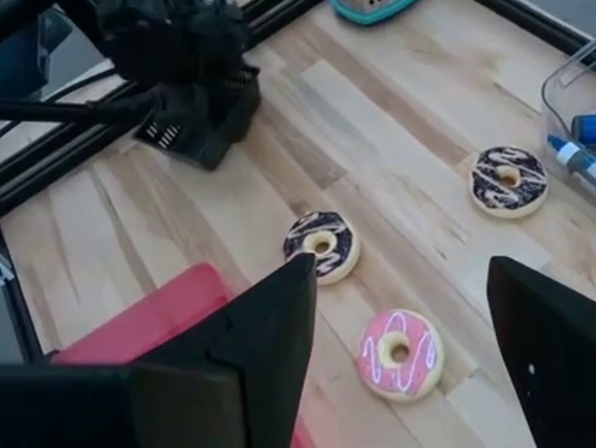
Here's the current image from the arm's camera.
When the chocolate donut located at <509, 180> is moved to the pink donut located at <403, 382>, is the motion up or down in the image?
down
Quick one: is the gripper right or left of the chocolate donut located at <509, 180> in the frame?
left
Is the chocolate donut located at <509, 180> sitting left or right of the pink donut located at <403, 382> in the photo?
right
